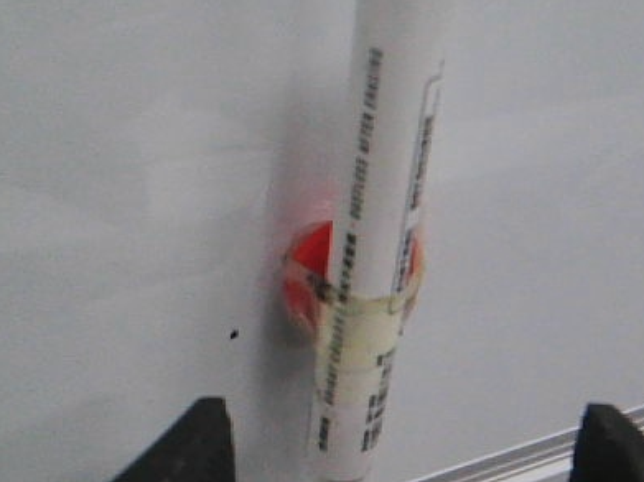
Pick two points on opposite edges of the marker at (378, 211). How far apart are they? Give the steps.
True size ≈ 1.5 cm
Edges: (336, 206), (419, 217)
Apparent size = √((419 - 336)² + (217 - 206)²) = 84 px
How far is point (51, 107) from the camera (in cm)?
13.3
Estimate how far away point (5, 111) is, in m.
0.13
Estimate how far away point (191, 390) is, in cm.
17.1
